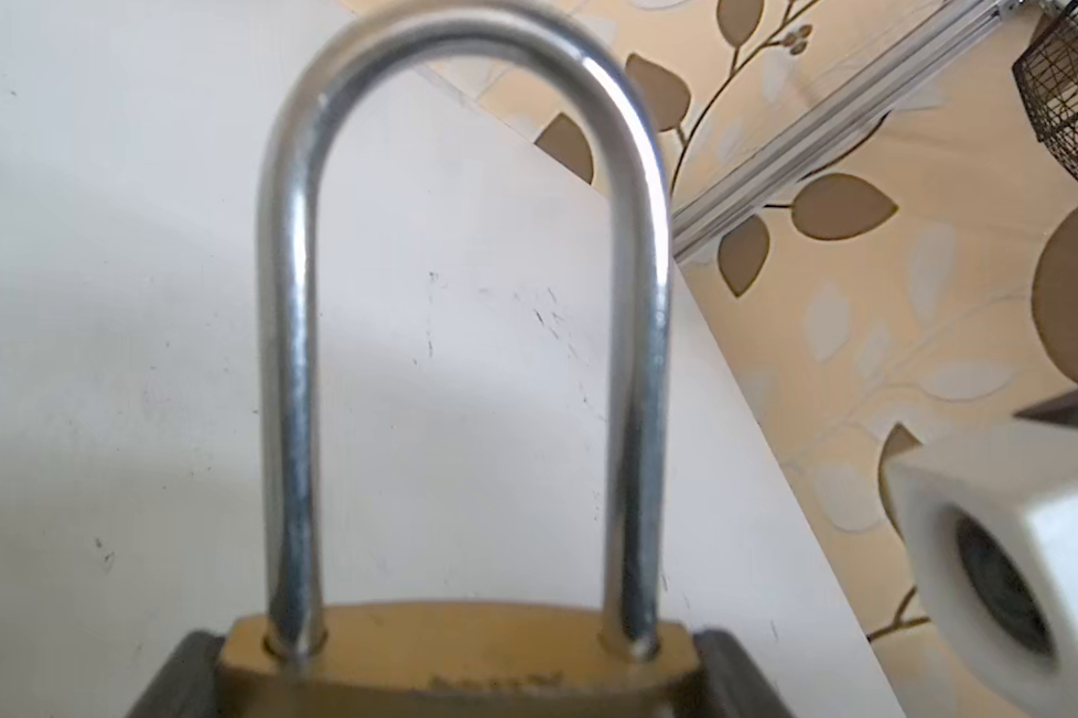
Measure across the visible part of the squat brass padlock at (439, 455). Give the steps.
Physical span ~ 4.6 cm
Edge pixels: (263, 455), (664, 455)
Apparent span = 664 - 263 = 401 px
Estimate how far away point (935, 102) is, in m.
0.713
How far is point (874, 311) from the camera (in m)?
0.690
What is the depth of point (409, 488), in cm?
28.5
